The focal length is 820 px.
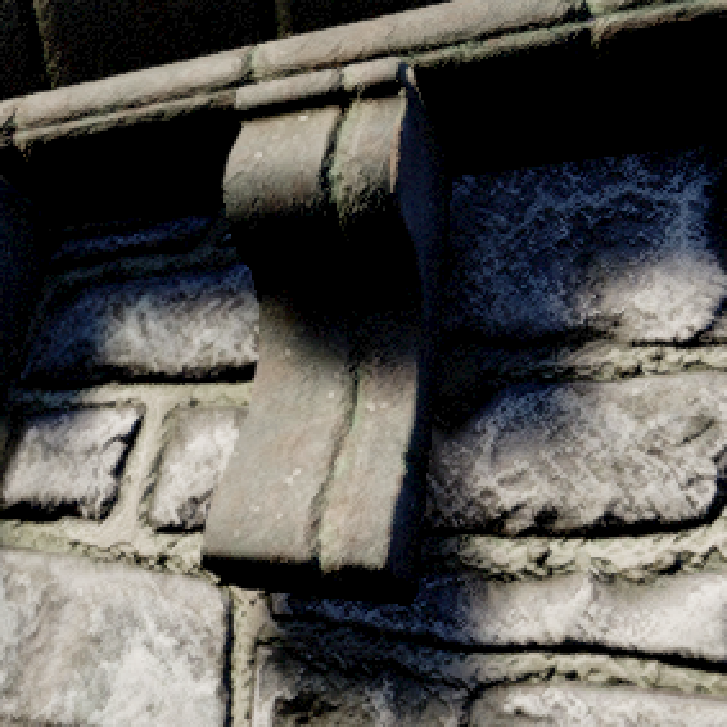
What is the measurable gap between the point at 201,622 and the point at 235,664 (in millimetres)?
97

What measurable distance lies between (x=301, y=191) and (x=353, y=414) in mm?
386

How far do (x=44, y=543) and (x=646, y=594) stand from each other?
1103mm

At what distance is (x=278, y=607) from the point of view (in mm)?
1396

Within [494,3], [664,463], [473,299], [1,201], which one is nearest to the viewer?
[664,463]

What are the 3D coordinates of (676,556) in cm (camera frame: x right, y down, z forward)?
(44, 28, 125)

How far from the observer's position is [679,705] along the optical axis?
1.17 m

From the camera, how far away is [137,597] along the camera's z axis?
1487mm

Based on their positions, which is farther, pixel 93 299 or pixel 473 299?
pixel 93 299

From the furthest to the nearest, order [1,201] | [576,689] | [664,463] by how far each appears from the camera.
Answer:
[1,201]
[664,463]
[576,689]

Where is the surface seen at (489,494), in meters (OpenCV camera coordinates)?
(0.19, 0.21, 1.37)

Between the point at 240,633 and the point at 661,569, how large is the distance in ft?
2.21

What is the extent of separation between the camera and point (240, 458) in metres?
1.40

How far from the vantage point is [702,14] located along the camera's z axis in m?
1.30

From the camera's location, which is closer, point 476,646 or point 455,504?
point 476,646

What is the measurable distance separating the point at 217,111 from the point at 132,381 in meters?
0.59

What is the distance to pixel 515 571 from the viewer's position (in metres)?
1.31

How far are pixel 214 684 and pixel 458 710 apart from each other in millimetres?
408

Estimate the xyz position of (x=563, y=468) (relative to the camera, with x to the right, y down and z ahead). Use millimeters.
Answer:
(308, 166, 1352)

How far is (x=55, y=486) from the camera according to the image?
166 centimetres

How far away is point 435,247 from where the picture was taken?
152cm

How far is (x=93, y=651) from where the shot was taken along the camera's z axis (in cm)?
147

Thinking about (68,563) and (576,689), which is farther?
(68,563)
